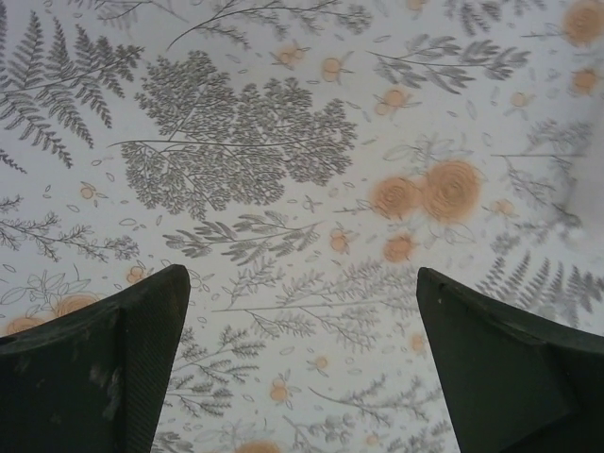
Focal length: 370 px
1. What is the distance between the camera and the spot at pixel x=225, y=377?
0.288 m
2. What is the distance between the camera and the spot at pixel x=343, y=86?
0.246 m
3. What is the distance between the camera and the spot at pixel x=574, y=200?
0.274 m
4. What is the distance between the camera and the spot at pixel x=85, y=83?
0.232 m
5. What is the distance between the camera and the spot at pixel x=586, y=76?
0.259 m
6. What is the distance between the camera and the spot at pixel x=47, y=438?
0.066 m
7. Camera-to-spot at pixel x=464, y=191 range?
0.270 m
8. Now find how far the spot at pixel x=225, y=377 is from the spot at pixel x=47, y=438.
0.236 m
